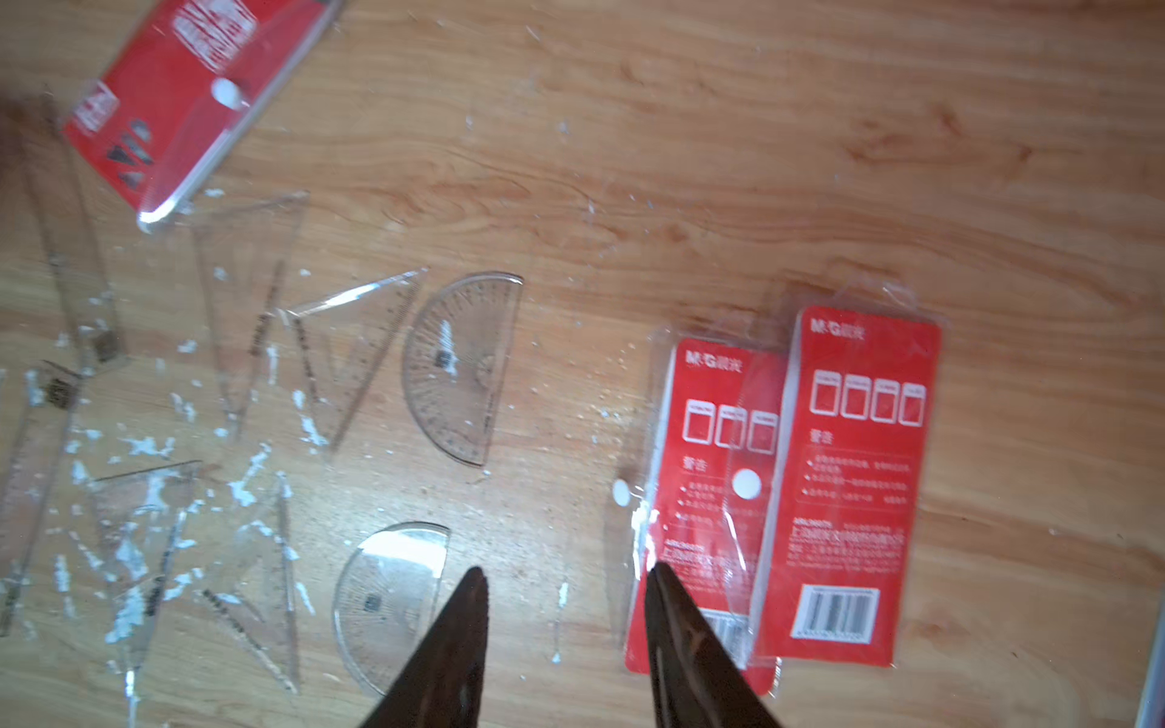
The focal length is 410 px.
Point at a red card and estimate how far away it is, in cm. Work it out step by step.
Pixel: (713, 458)
Edge pixels: (650, 503), (764, 521)
Size in pixels = √((764 - 650)² + (521 - 503)²) = 115 px
Physical size ≈ 5.8 cm
Distance from the camera = focal length · physical size / size in pixels = 410 · 5.8 / 115 = 20.7 cm
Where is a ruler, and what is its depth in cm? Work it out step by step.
Pixel: (463, 329)
Edge pixels: (437, 446), (473, 276)
Size in pixels = √((473 - 437)² + (446 - 276)²) = 174 px
Physical size ≈ 9.0 cm
Distance from the camera = focal length · physical size / size in pixels = 410 · 9.0 / 174 = 21.2 cm
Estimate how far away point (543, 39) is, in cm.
21.7
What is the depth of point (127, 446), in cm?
24.2
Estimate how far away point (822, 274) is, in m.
0.21
